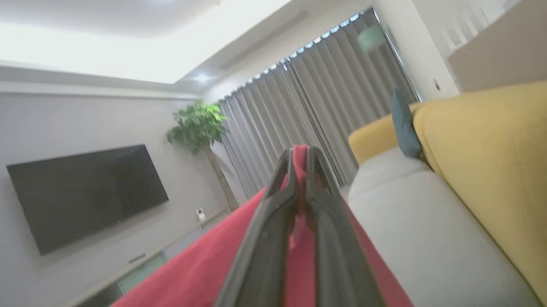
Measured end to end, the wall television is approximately 1.21 metres.
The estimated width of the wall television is 0.72 metres.
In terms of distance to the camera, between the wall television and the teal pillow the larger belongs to the wall television.
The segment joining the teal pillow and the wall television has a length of 2.68 metres.
